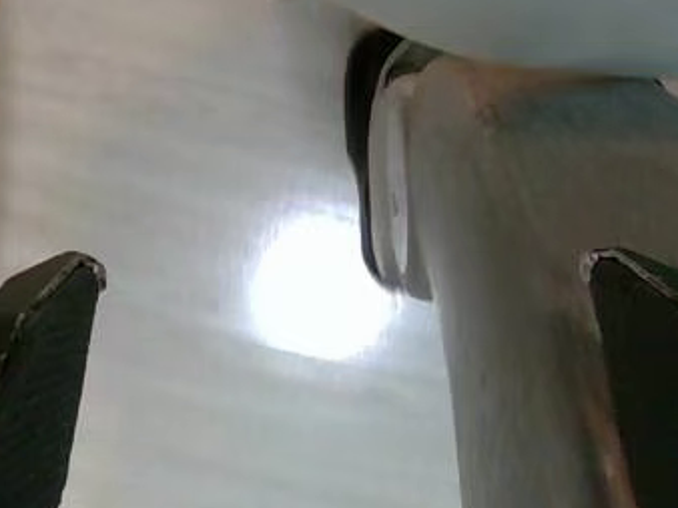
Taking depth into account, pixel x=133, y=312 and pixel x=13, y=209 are 12.2 cm apart.
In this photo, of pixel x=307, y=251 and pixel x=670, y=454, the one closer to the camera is pixel x=670, y=454.
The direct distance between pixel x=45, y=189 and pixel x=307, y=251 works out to 20.6 cm.
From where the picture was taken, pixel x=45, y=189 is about 61.1 cm away.
